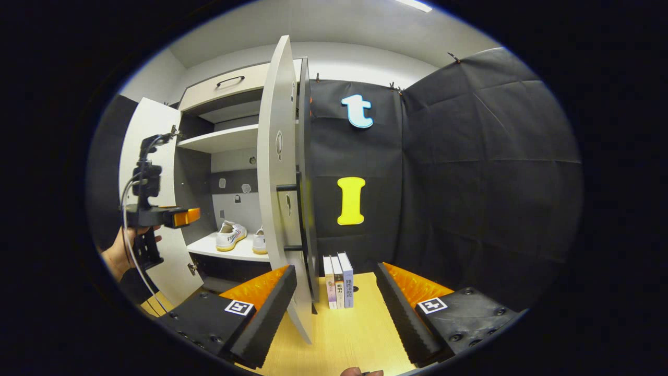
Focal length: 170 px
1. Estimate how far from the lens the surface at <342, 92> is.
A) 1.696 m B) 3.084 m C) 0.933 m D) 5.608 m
C
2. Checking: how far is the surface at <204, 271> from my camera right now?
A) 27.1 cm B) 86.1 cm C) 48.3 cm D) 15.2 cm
C
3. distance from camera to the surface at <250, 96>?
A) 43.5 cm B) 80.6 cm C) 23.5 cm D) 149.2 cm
A
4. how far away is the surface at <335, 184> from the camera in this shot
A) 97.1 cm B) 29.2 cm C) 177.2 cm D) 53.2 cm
A
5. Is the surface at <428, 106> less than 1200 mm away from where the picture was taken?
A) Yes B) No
A
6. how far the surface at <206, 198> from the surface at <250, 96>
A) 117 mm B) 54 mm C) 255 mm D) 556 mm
D
